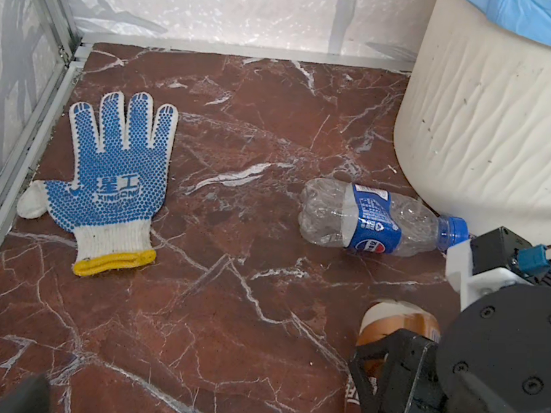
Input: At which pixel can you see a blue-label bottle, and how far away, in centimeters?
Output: (369, 224), 38.2 cm
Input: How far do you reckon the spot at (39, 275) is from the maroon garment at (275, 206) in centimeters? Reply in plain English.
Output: No maroon garment in view, so I can't say.
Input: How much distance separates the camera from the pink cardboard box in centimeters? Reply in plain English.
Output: I can't tell, because I don't see any pink cardboard box.
